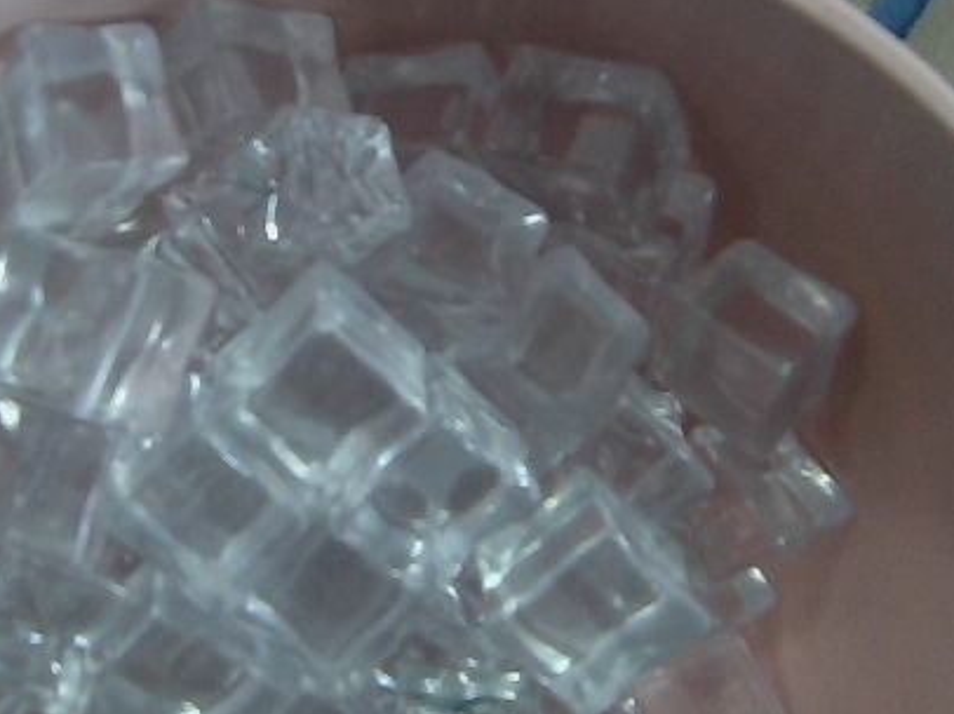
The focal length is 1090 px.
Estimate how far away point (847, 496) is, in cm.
17.8
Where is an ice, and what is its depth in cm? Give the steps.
Pixel: (753, 329)
Edge pixels: (683, 287), (821, 393)
Apparent span = sqrt((821 - 683)^2 + (393 - 287)^2) = 174 px
Real span: about 2.9 cm
Distance = focal length * real span / apparent span = 1090 * 2.9 / 174 = 18.2 cm
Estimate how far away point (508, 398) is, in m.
0.160
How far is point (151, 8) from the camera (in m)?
0.150
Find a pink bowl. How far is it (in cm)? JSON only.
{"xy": [945, 635], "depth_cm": 16.1}
